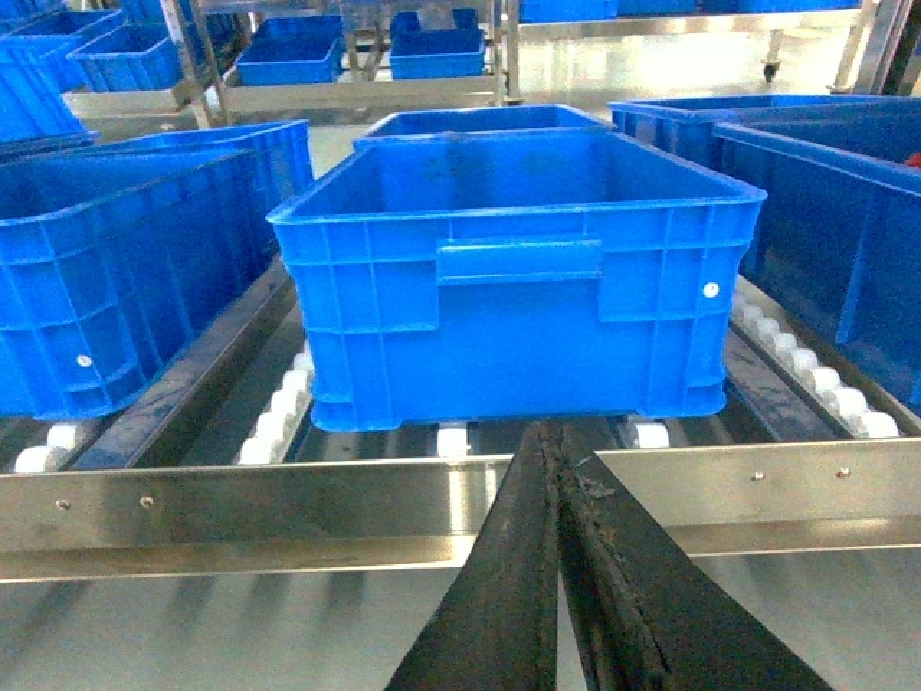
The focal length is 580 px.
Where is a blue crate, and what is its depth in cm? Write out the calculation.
Position in the image: (515, 274)
Endpoints: (298, 288), (735, 268)
Size in the image = √((735 − 298)² + (288 − 268)²) = 437 px
Real size ≈ 29.2 cm
Distance from the camera = focal length × real size ÷ size in the image = 580 × 29.2 ÷ 437 = 38.8 cm
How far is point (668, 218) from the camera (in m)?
0.361
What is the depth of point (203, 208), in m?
0.631
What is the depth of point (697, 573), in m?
0.067
